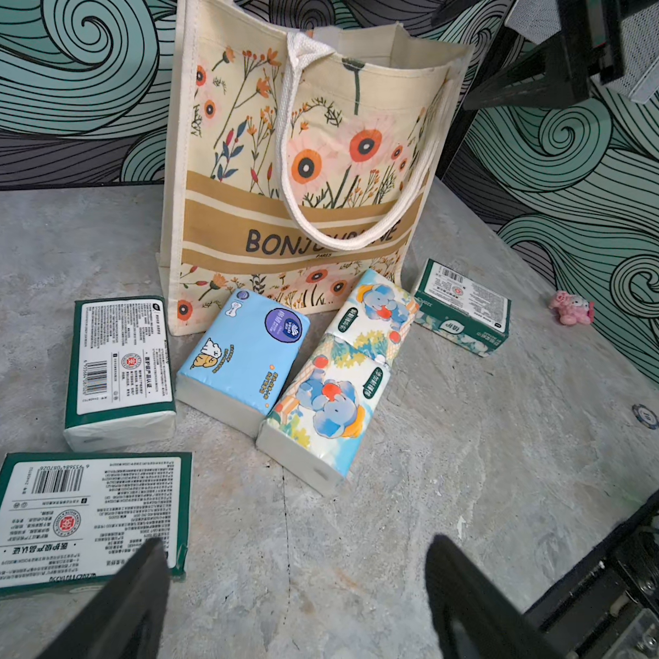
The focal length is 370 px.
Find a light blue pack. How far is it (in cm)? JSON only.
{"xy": [233, 374], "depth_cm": 37.0}
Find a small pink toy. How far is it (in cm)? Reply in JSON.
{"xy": [573, 307], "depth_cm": 65.4}
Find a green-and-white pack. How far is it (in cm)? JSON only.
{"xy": [75, 509], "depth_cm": 26.9}
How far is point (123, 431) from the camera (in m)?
0.332
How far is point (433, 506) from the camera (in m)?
0.400
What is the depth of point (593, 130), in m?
0.692
